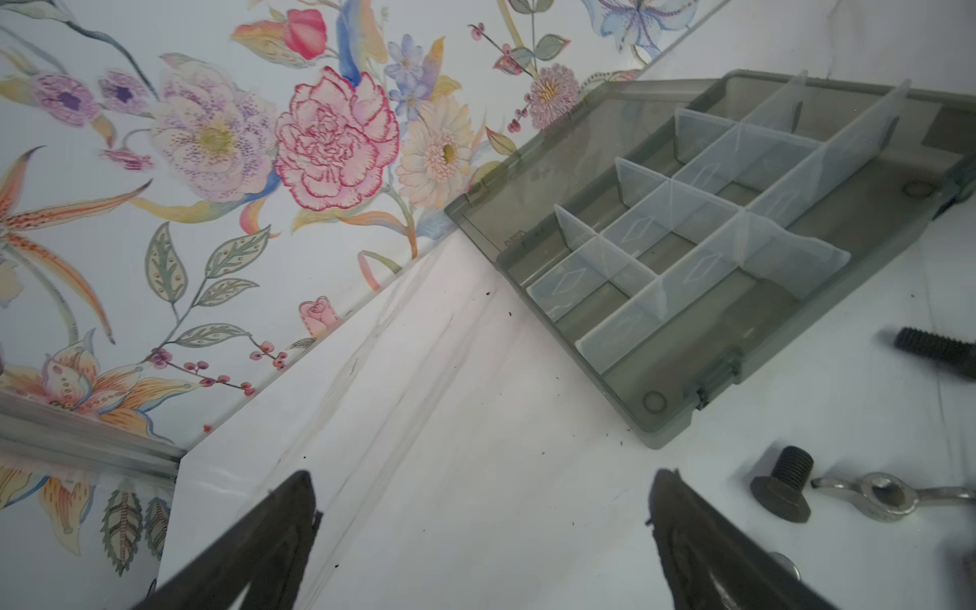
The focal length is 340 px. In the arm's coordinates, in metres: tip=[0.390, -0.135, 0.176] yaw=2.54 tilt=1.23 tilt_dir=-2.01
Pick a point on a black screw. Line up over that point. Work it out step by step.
Black screw: pixel (778, 490)
Going straight down, the gripper lands at: (598, 562)
Gap right in the picture ≈ 0.101 m
Gap up in the picture ≈ 0.021 m
Picture right, in the arm's axes = (cos(yaw), sin(yaw)) = (cos(2.54), sin(2.54)) = (-0.824, 0.566)
Picture up, in the arm's axes = (-sin(yaw), cos(yaw)) = (-0.566, -0.824)
Move = gap right × picture right + gap up × picture up = 0.101 × (-0.824, 0.566) + 0.021 × (-0.566, -0.824) = (-0.095, 0.040) m
Target = tip + move = (0.390, -0.135) + (-0.095, 0.040) = (0.295, -0.095) m
Length of the move = √((-0.095)² + 0.040²) = 0.103 m
Lined up before the move (within 0.02 m)? 0.103 ≥ 0.02, so no
